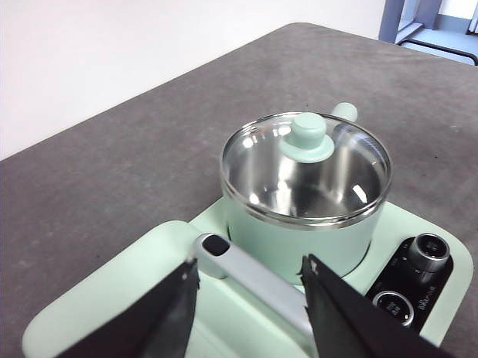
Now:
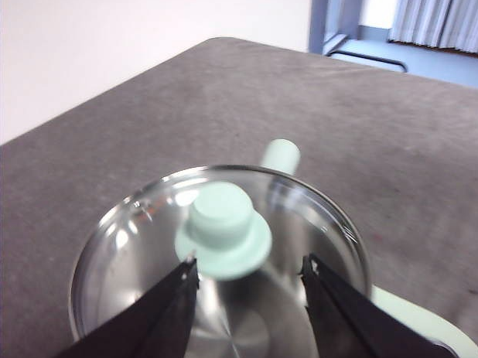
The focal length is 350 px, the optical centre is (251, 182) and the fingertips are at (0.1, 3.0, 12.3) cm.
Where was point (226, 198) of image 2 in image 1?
[314, 119]
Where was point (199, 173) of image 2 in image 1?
[290, 115]
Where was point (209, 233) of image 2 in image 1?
[301, 136]
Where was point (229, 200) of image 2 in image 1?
[315, 120]
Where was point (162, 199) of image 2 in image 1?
[269, 128]
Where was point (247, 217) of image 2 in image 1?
[323, 131]
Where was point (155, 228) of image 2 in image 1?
[265, 144]
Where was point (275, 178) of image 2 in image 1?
[340, 123]
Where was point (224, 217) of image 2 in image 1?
[311, 128]
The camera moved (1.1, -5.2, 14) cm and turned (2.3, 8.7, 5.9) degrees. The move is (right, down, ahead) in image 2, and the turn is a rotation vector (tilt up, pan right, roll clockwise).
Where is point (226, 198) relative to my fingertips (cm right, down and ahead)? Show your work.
Match in image 1: (314, 119)
Lens distortion: small
Without the rotation = (314, 119) rotated by (-2.3, -8.7, -5.9) degrees = (254, 131)
Shift in y = 131 − 198 = -67 px
Pixels from centre = 131 − 182 = -51 px
Depth = (focal length × move down − pixels from centre × move ahead) / shift = (350 × (-5.2) − (-51) × 14) / (-67) = (-1820 − (-714)) / (-67) = -1106 / (-67) = 16.5 cm
Right of the camera = (x − centre x) × depth / focal length = (226 − 251) × 16.5 / 350 = -1.2 cm
Down from the camera = (y − centre y) × depth / focal length = (198 − 182) × 16.5 / 350 = 0.8 cm
From the fingertips = (right, down, depth) − fingertips = (-1.2, 0.8, 16.5) − (0.1, 3.0, 12.3) = (-1.3, -2.2, 4.2) cm
If I closed now, would that point be between the fingertips? no
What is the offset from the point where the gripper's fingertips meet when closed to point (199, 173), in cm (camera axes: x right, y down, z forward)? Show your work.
Match in image 1: (290, 115)
Lens distortion: small
Without the rotation = (290, 115) rotated by (-2.3, -8.7, -5.9) degrees = (230, 129)
Shift in y = 129 − 173 = -44 px
Pixels from centre = 129 − 182 = -53 px
Depth = (focal length × move down − pixels from centre × move ahead) / shift = (350 × (-5.2) − (-53) × 14) / (-44) = (-1820 − (-742)) / (-44) = -1078 / (-44) = 24.5 cm
Right of the camera = (x − centre x) × depth / focal length = (199 − 251) × 24.5 / 350 = -3.6 cm
Down from the camera = (y − centre y) × depth / focal length = (173 − 182) × 24.5 / 350 = -0.6 cm
From the fingertips = (right, down, depth) − fingertips = (-3.6, -0.6, 24.5) − (0.1, 3.0, 12.3) = (-3.7, -3.6, 12.2) cm
If I closed now, would that point be between the fingertips? no
